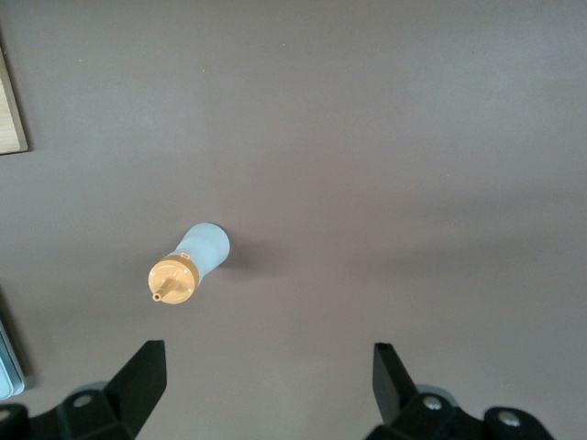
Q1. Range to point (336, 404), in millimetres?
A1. roughly 612 millimeters

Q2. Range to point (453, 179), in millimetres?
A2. roughly 526 millimeters

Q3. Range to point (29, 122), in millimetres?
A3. roughly 519 millimeters

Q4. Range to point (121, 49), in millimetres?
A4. roughly 496 millimeters

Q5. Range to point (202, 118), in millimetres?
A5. roughly 514 millimeters

